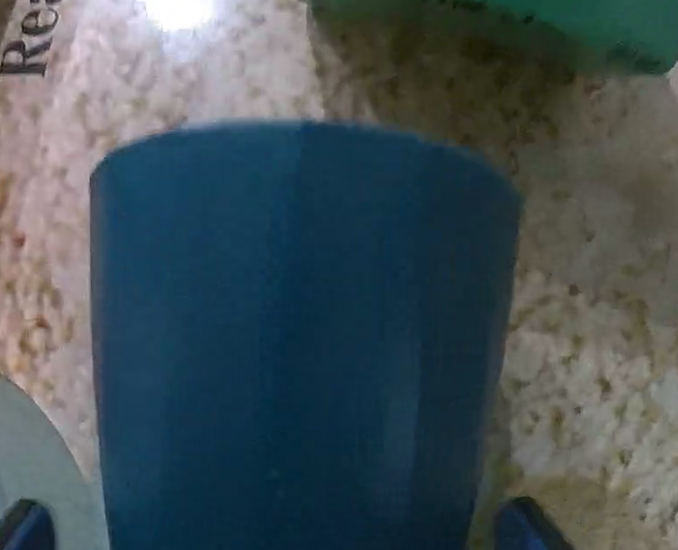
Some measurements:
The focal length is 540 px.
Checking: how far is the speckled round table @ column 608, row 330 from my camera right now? 13.8cm.
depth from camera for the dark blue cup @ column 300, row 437 6.4cm.
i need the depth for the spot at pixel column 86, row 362 12.8cm.
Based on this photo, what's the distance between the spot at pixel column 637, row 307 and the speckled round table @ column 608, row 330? 1.3cm.
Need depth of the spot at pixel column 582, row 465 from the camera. 13.0cm.
